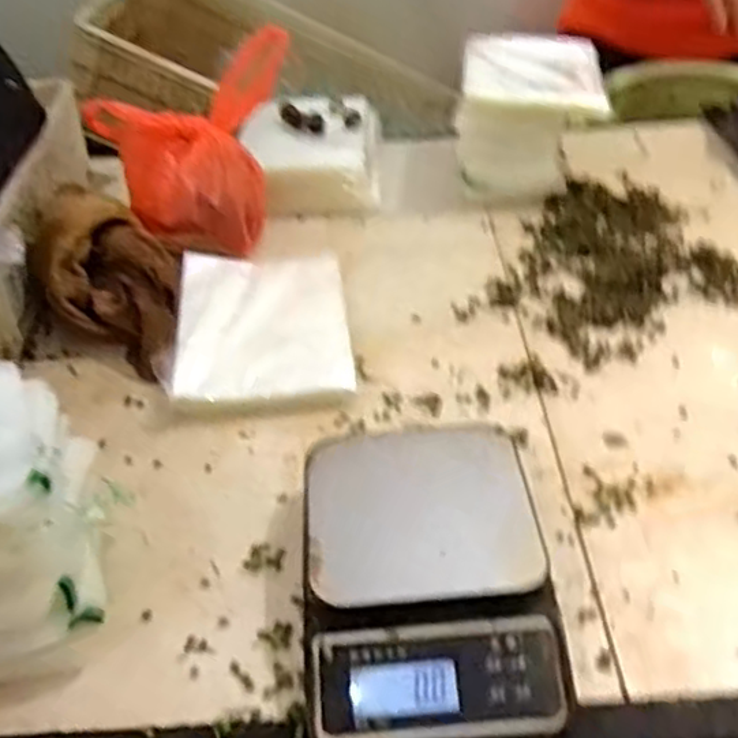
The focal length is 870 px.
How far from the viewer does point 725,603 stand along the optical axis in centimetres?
55.4

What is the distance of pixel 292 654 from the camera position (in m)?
0.544

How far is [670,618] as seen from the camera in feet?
1.807

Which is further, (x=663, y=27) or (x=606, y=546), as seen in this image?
(x=663, y=27)

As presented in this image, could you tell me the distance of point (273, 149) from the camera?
1.031m

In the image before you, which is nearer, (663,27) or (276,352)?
(276,352)

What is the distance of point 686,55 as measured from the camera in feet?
4.490

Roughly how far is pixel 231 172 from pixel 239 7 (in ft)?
2.742

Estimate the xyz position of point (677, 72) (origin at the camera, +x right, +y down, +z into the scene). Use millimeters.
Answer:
(488, -468, 1371)

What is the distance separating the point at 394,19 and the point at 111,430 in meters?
1.387

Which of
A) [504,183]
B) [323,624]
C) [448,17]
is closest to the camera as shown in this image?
[323,624]

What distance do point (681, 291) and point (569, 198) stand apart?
0.195 m

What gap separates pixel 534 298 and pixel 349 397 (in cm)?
22.2

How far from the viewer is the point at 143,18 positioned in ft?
4.756

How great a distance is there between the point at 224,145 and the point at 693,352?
0.503 metres

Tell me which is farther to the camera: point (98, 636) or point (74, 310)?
point (74, 310)

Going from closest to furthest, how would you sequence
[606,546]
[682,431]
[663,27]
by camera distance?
[606,546], [682,431], [663,27]

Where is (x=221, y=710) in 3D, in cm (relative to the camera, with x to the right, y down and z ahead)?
(-8.7, 20.2, 51.7)

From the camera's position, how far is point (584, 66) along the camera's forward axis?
987mm

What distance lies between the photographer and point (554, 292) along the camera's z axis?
2.724 ft

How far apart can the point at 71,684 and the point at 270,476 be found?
201 millimetres

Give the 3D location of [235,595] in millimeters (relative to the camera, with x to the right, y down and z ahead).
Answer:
(-90, 152, 584)

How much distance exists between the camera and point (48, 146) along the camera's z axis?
2.924ft
